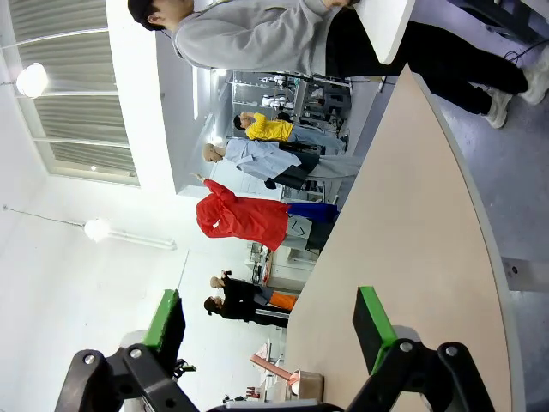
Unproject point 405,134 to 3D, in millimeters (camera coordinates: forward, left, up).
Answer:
(424, -192, 114)

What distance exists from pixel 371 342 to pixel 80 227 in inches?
195.32

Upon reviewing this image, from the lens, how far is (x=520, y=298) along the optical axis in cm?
88.8

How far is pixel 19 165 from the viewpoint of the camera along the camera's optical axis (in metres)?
3.361

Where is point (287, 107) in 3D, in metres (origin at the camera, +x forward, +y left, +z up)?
(4.361, -0.181, 1.511)

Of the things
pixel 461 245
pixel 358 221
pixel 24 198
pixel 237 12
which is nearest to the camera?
pixel 461 245

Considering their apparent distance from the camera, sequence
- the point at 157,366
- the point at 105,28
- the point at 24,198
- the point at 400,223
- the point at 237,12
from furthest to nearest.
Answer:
the point at 24,198 → the point at 105,28 → the point at 237,12 → the point at 400,223 → the point at 157,366

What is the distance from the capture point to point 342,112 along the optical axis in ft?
13.340

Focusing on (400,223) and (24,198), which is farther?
(24,198)

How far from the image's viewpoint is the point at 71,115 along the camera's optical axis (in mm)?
3449

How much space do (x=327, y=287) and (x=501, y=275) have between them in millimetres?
568

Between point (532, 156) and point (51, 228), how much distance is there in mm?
5303

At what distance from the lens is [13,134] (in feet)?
10.028

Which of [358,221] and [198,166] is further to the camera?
[198,166]

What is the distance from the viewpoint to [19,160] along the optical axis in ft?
10.925

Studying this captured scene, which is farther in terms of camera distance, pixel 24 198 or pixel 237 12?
pixel 24 198

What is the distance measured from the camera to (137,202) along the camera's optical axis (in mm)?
4533

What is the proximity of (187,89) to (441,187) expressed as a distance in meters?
3.811

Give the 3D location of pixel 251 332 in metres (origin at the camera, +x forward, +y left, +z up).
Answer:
(4.741, 0.379, -1.945)

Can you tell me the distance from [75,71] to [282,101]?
9.482ft

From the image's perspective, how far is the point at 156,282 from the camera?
165.12 inches

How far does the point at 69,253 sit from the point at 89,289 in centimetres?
63.3

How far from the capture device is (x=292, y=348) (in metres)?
1.076
